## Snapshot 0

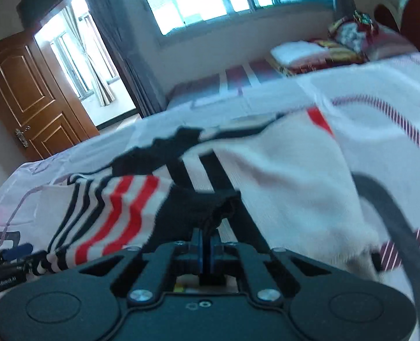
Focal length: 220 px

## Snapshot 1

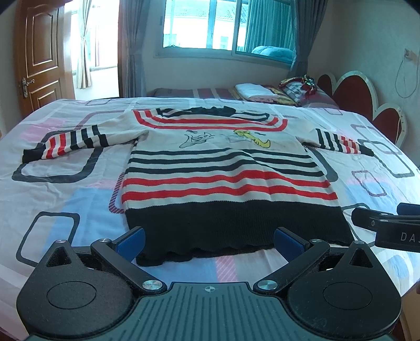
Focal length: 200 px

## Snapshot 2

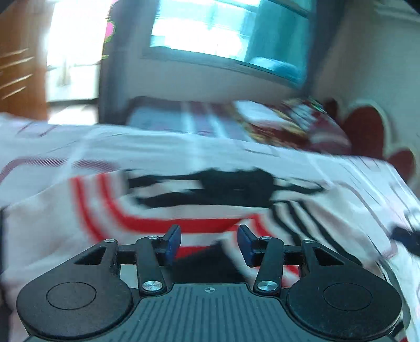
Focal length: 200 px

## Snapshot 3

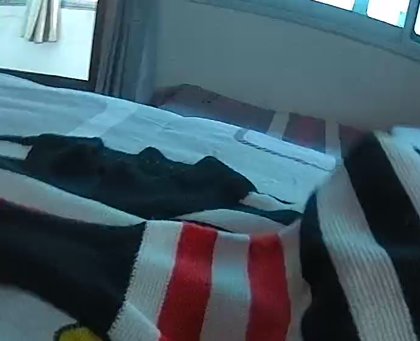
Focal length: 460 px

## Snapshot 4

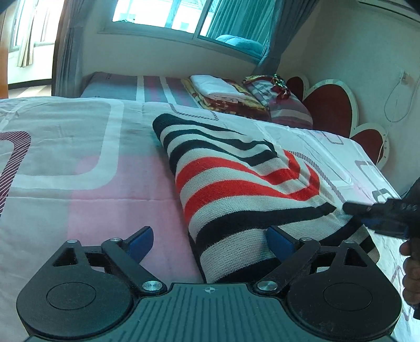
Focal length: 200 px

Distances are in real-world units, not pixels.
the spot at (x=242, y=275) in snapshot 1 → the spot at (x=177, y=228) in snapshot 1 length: 0.4 ft
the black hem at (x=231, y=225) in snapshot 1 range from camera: 0.9 ft
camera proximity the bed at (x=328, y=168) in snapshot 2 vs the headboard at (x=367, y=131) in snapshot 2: the bed
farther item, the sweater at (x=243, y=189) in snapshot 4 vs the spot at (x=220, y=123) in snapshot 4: the spot at (x=220, y=123) in snapshot 4
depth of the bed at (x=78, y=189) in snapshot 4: 0.5 ft
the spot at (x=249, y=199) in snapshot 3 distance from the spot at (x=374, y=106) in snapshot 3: 5.3 ft
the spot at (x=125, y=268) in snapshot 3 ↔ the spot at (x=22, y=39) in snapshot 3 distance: 11.6 ft
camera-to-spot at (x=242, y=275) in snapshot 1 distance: 0.7 ft
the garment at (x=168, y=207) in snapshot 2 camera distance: 0.8 ft
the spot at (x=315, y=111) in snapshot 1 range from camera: 2.7 ft
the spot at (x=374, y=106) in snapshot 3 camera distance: 5.8 ft
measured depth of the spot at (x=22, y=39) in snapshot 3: 10.7 ft
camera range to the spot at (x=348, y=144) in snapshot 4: 2.2 ft
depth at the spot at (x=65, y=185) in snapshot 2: 0.7 ft
